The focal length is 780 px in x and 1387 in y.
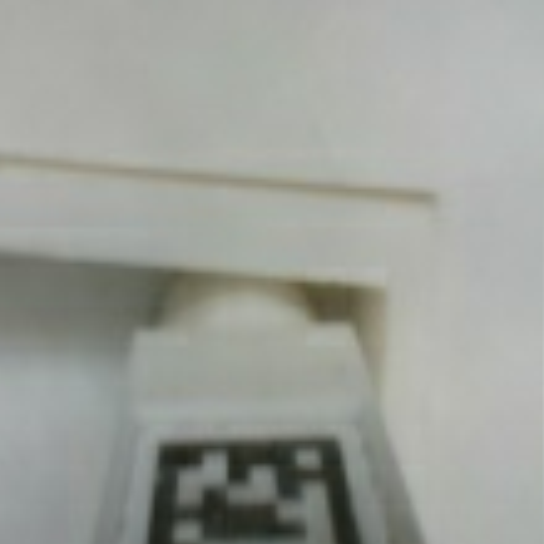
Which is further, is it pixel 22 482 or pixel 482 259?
pixel 22 482

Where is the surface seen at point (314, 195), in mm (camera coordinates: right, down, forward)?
(6, -6, 109)

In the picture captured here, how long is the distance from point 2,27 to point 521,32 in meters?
0.070

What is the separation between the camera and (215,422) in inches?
3.40

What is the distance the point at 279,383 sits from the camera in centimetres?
9.4

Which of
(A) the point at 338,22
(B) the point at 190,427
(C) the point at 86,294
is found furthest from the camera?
(C) the point at 86,294

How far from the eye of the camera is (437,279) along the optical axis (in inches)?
4.41

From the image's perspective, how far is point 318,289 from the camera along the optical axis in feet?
0.382

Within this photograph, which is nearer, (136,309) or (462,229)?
(462,229)

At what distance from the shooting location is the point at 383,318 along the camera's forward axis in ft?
0.371

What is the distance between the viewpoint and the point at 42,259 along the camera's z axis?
13.3 centimetres

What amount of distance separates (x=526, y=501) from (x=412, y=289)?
0.026 m

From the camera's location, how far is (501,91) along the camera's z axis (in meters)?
0.110

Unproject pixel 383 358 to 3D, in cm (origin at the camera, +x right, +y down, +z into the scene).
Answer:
(1.6, 0.7, 11.3)

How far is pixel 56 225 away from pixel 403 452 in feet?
0.173

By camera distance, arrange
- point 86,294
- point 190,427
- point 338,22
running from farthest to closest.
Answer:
point 86,294
point 338,22
point 190,427

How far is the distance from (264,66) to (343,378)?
0.027 meters

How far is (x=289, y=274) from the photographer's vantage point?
0.110 meters

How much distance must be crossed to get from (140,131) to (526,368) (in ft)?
0.192

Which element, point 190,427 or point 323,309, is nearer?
point 190,427

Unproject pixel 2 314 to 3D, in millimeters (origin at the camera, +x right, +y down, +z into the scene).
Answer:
(-47, 4, 133)

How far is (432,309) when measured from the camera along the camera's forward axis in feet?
0.370

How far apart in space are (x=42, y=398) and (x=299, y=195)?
2.16 inches
